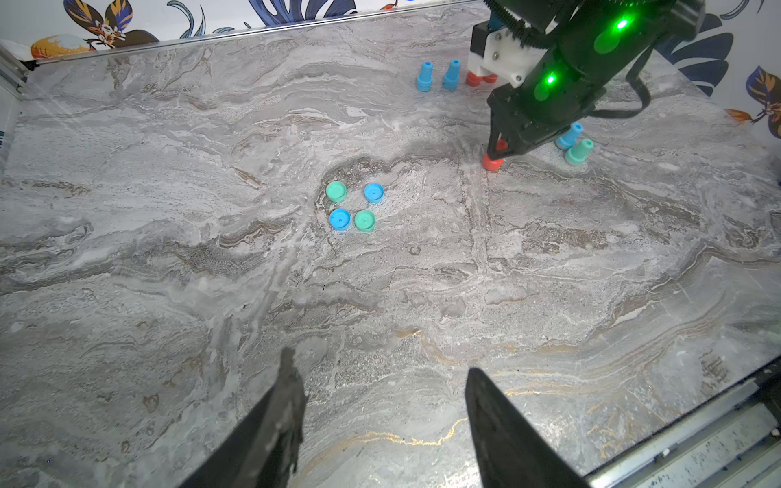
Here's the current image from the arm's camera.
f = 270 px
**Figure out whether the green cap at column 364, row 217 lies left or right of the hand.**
left

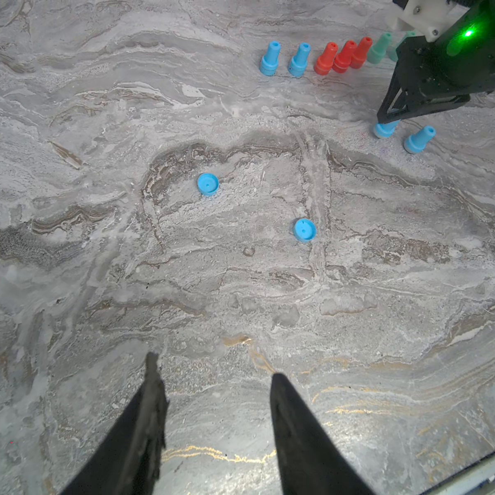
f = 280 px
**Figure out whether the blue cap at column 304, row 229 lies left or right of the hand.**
right

